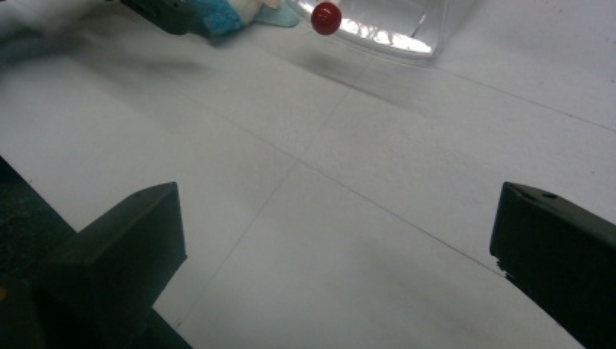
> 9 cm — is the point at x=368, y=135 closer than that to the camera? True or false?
False
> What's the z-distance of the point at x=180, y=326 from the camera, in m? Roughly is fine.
0.16 m
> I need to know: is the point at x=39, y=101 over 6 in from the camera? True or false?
True
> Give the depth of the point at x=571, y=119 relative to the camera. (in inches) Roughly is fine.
6 in
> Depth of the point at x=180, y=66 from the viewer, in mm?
232 mm
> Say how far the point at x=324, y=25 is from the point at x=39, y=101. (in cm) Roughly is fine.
23 cm
